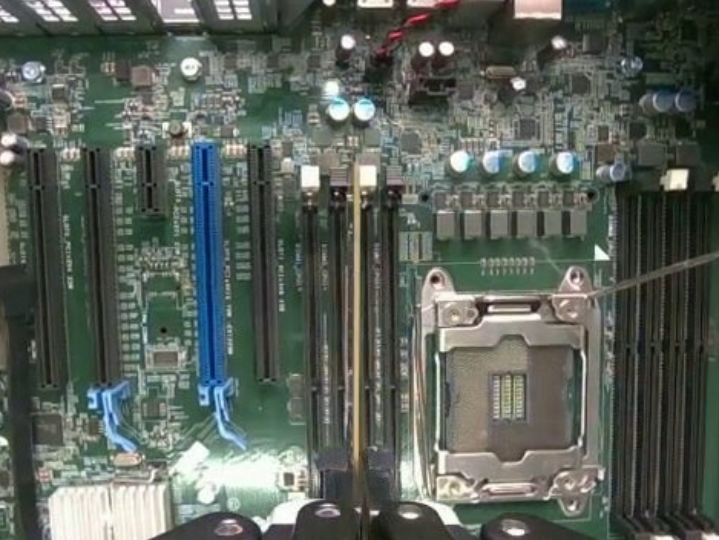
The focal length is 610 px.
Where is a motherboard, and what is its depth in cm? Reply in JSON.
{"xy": [299, 247], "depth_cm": 23.5}
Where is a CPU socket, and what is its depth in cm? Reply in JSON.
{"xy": [514, 358], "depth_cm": 23.9}
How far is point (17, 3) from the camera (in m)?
0.196
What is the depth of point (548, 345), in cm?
23.9
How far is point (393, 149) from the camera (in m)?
0.234
